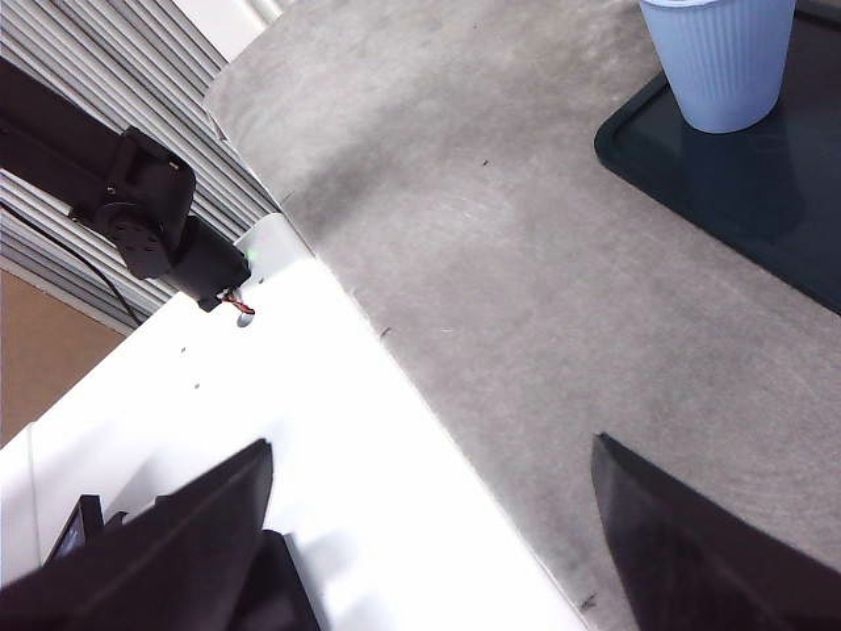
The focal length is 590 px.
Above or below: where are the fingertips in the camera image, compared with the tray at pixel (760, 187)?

Below

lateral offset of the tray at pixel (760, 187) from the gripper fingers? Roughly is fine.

Right 0.19 metres

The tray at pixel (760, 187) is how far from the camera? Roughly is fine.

0.34 metres

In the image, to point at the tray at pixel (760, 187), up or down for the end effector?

Up

